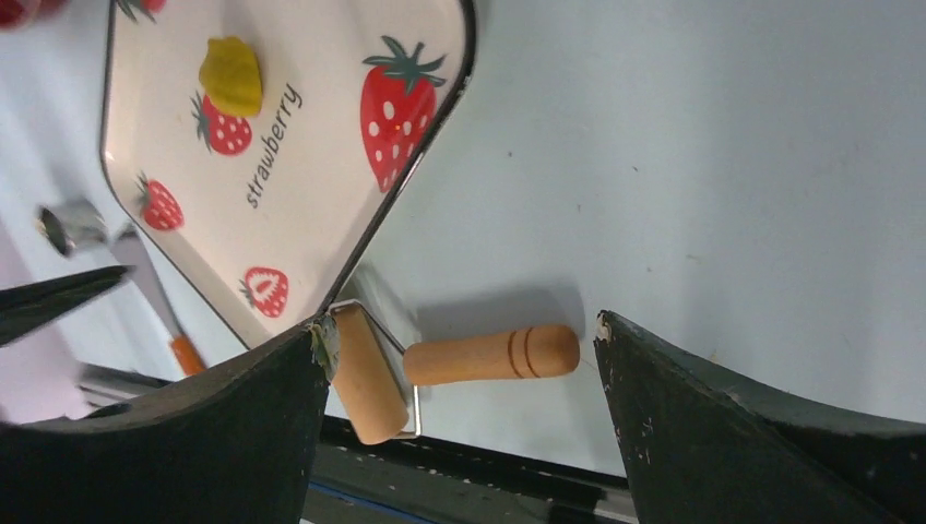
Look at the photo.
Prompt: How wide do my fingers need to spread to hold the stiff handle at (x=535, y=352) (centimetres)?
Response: 2.5 centimetres

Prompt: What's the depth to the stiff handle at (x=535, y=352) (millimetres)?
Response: 251 millimetres

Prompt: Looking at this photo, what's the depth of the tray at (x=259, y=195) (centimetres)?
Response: 35.3 centimetres

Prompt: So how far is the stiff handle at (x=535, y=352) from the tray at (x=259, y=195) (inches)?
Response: 9.4 inches

